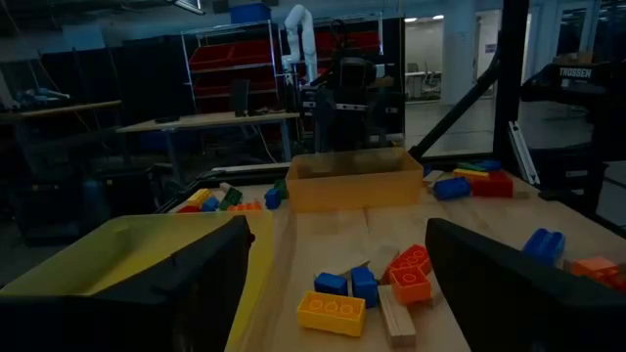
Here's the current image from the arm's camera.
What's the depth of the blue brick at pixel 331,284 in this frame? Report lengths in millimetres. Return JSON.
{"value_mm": 343}
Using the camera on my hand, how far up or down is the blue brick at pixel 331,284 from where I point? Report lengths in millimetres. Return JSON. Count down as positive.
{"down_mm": 169}
